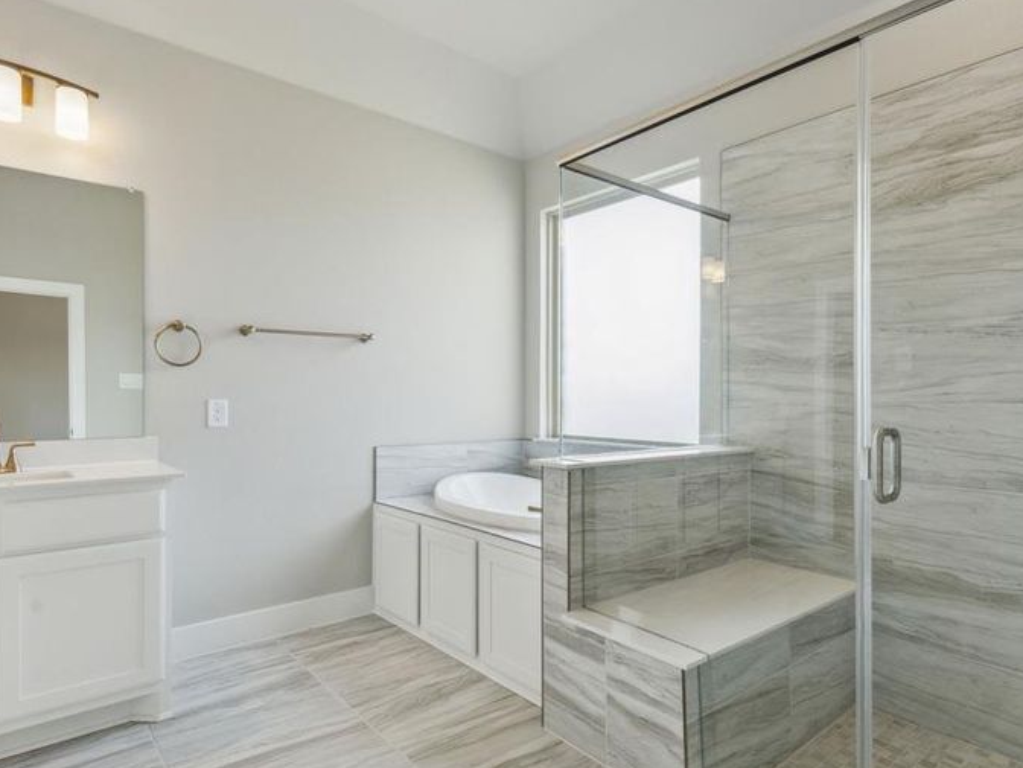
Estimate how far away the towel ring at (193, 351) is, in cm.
262.2
